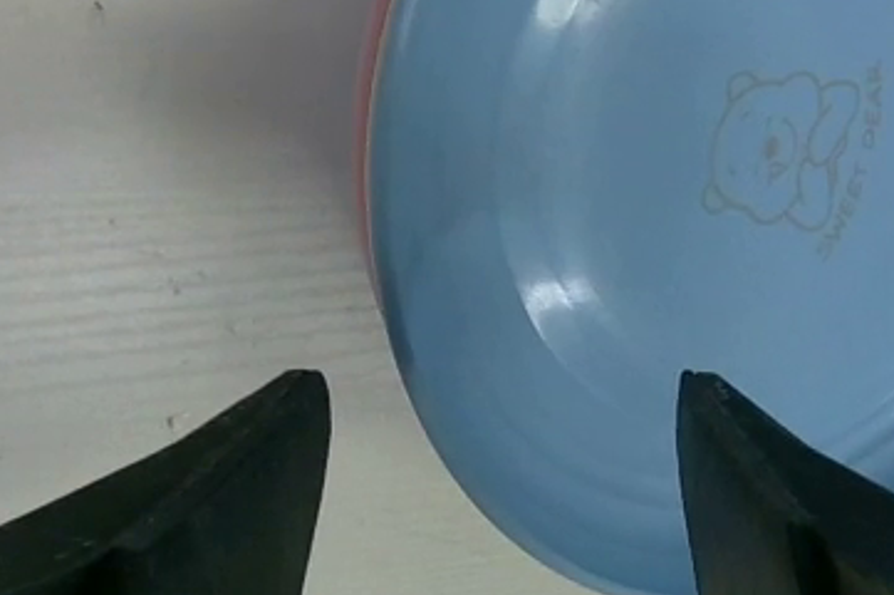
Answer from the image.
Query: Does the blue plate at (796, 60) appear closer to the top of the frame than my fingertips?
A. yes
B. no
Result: A
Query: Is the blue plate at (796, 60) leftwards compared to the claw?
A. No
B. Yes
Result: A
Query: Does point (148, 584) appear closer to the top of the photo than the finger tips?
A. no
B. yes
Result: A
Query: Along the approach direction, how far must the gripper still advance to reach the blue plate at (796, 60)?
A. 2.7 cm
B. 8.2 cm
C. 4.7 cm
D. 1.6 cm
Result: B
